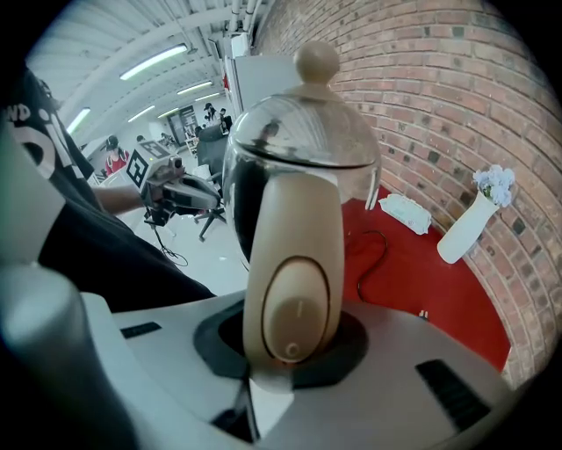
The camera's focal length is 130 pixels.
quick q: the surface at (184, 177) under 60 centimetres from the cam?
yes
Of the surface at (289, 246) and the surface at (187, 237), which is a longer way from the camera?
surface at (187, 237)
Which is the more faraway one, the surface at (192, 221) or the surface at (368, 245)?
surface at (192, 221)
